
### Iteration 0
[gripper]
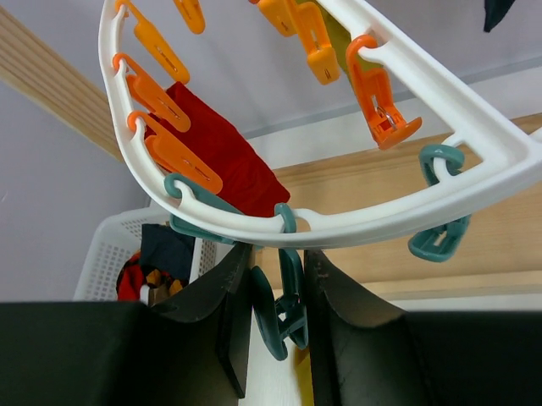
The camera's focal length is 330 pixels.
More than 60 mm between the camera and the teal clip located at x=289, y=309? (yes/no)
yes
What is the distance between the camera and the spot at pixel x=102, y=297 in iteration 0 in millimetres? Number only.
634

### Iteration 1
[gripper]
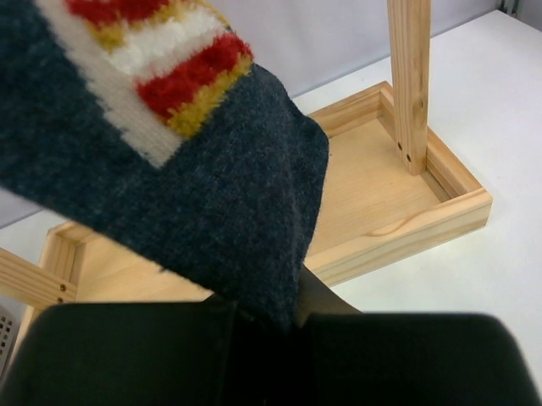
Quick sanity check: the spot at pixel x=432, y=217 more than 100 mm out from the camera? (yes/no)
yes

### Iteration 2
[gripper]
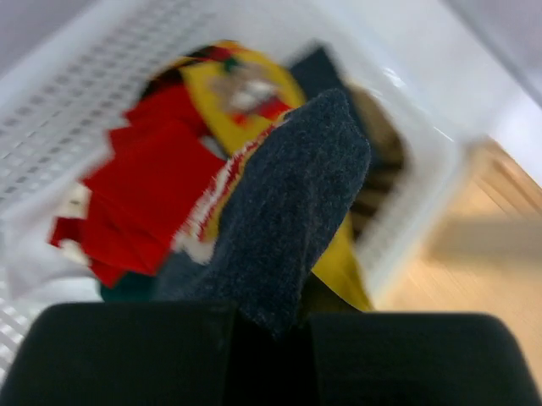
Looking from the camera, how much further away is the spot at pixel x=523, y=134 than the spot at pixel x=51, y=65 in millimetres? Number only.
208
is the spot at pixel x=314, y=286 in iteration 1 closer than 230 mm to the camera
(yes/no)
yes
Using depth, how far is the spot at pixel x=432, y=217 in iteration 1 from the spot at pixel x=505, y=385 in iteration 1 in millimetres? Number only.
325
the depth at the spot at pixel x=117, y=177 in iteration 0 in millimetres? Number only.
805
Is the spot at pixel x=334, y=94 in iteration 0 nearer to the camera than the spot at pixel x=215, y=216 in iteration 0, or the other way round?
spot at pixel x=215, y=216 in iteration 0
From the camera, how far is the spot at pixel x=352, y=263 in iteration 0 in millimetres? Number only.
524
